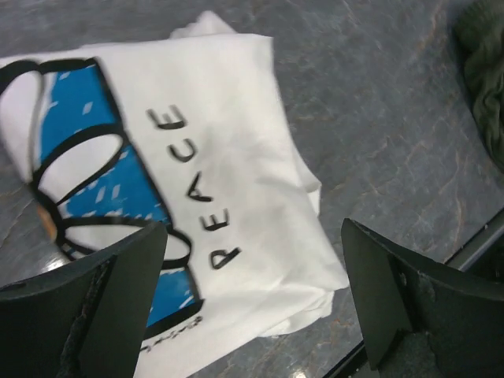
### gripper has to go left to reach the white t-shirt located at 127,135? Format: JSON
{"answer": true}

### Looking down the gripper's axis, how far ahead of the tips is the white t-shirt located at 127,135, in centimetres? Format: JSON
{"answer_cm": 9.2}

